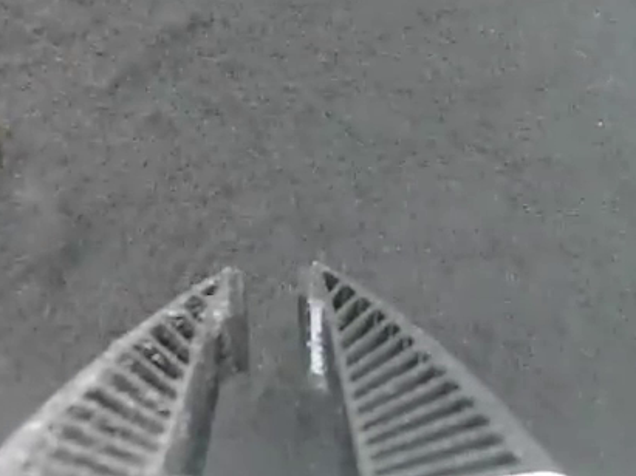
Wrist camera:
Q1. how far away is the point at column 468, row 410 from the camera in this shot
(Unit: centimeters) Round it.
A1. About 10 centimeters

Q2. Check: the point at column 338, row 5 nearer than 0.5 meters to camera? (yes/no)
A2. Yes

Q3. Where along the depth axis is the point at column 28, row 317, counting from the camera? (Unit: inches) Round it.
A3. About 6 inches

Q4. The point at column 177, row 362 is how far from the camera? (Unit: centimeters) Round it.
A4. About 11 centimeters

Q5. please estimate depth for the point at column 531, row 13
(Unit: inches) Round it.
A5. About 10 inches

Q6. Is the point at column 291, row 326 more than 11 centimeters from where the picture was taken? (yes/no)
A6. Yes

